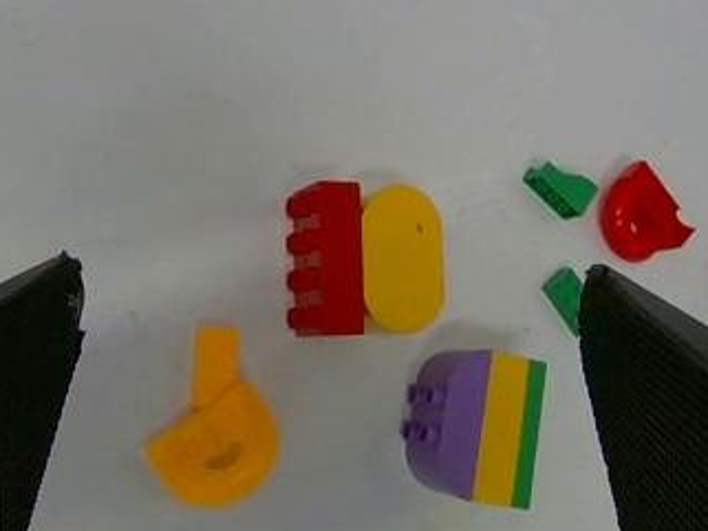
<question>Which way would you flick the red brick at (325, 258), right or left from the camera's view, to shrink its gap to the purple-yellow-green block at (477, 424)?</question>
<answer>right</answer>
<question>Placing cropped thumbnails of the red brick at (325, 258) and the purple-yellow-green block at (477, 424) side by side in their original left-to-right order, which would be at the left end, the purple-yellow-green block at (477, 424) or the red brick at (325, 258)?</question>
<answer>the red brick</answer>
